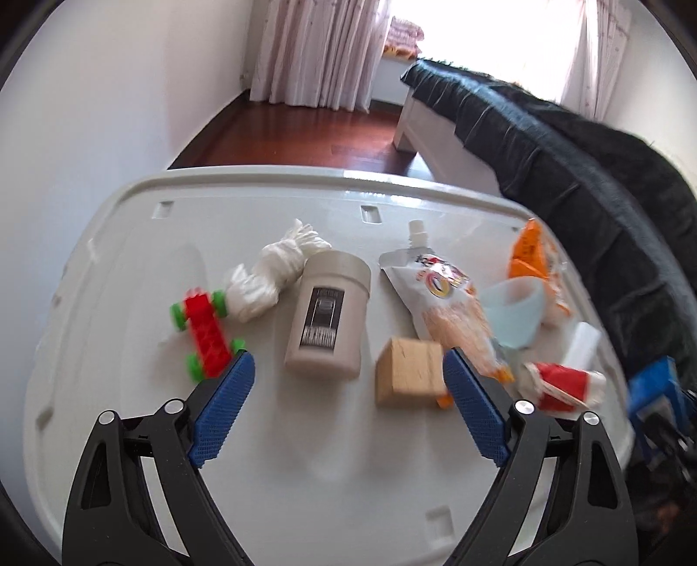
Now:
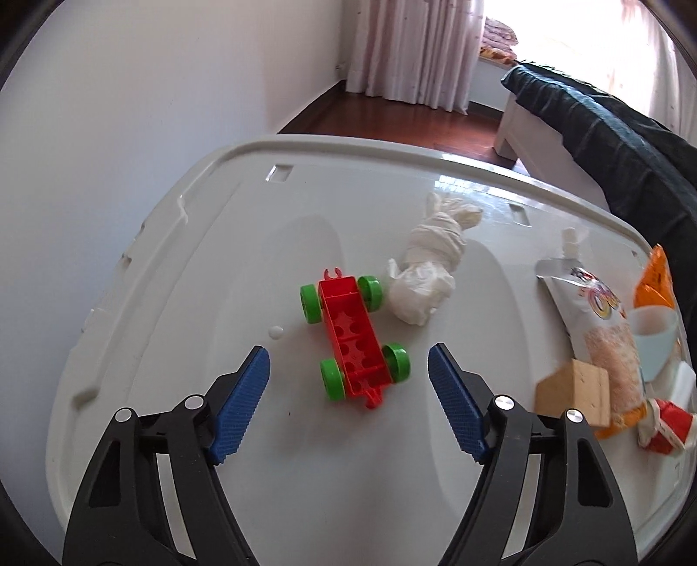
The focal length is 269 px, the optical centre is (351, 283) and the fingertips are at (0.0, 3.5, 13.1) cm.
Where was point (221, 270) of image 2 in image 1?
[123, 299]
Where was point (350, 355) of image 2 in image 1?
[209, 353]
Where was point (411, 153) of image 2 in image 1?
[279, 173]
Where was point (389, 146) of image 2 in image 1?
[261, 169]
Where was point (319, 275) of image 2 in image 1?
[185, 294]
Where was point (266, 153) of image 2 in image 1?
[155, 190]
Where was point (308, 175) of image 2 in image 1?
[186, 208]
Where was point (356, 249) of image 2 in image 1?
[216, 268]
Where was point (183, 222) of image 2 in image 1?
[93, 263]
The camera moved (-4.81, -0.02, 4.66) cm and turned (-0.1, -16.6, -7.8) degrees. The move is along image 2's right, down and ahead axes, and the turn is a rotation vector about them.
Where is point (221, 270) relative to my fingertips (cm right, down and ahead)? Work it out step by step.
Same point in image 1: (123, 299)
Lens distortion: too large to triangulate
Depth ~ 15.6 cm
Right of the camera ~ -8.2 cm
Down from the camera ~ -0.8 cm
Offset = (right, down, depth) - fingertips = (-8.2, -0.8, 15.6) - (0.0, 3.5, 13.1) = (-8.2, -4.3, 2.5) cm
Is that point where the fingertips would close? no
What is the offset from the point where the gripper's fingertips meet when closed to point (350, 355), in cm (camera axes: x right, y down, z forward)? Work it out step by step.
Same point in image 1: (209, 353)
Lens distortion: too large to triangulate
Depth ~ 11.5 cm
Right of the camera = (x - centre x) * depth / focal length = (350 - 351) * 11.5 / 269 = 0.0 cm
Down from the camera = (y - centre y) * depth / focal length = (355 - 283) * 11.5 / 269 = 3.1 cm
Offset = (right, down, depth) - fingertips = (0.0, 3.1, 11.5) - (0.0, 3.5, 13.1) = (0.0, -0.4, -1.6) cm
Is that point where the fingertips would close? yes
